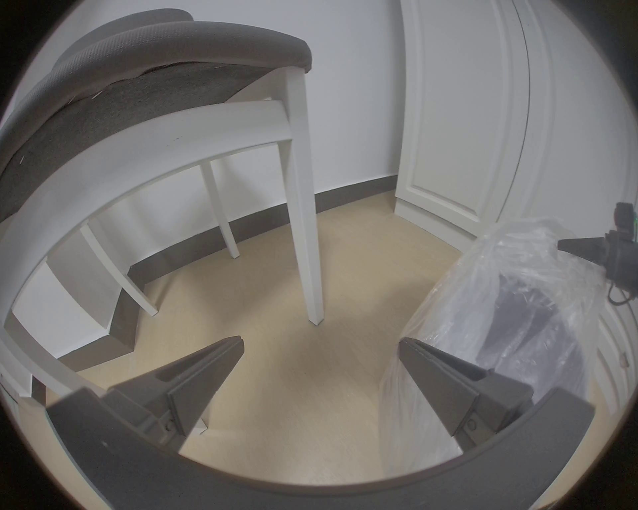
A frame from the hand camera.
What's the distance to pixel (x=315, y=278) from the camera position? ~28.0 centimeters
Is pixel (x=221, y=399) at a shallower depth than pixel (x=342, y=242)? (Y/N) Y
Looking at this photo, would you say pixel (x=233, y=305) is nearer to the camera than pixel (x=413, y=147)? (Y/N) Y
Judge whether pixel (x=336, y=367) lies more than 73 centimeters away from the camera. (Y/N) N
Checking: how far is pixel (x=305, y=209) from my camera right now? ~20.2 centimeters
